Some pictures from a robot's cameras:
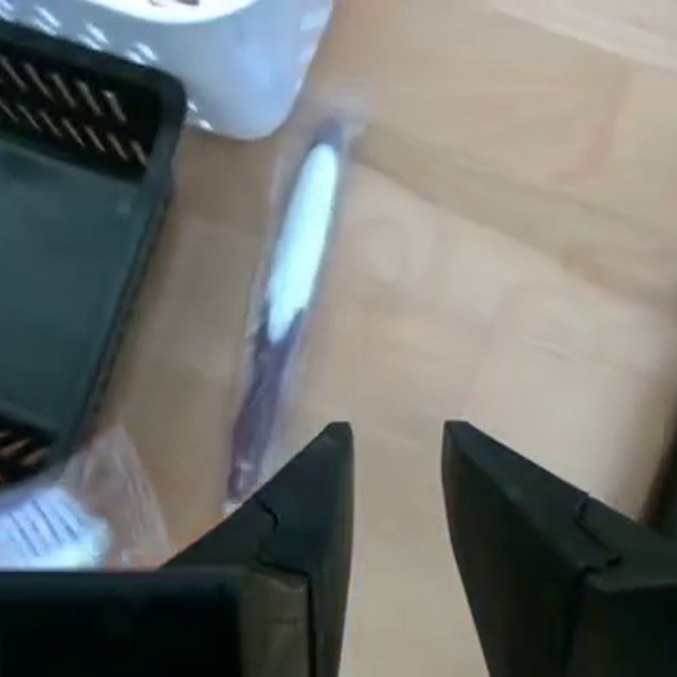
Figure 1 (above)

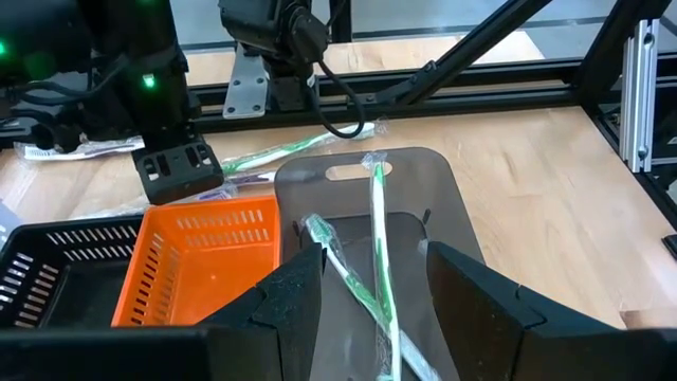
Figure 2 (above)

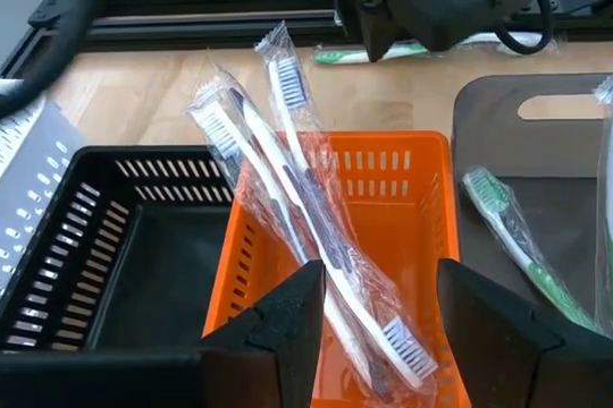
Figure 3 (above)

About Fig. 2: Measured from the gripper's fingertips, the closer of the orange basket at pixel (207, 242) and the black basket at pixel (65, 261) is the orange basket.
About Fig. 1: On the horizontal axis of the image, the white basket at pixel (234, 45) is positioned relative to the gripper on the left.
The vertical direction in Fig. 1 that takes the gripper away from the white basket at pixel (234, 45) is down.
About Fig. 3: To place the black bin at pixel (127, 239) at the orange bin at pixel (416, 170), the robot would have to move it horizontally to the right in the image.
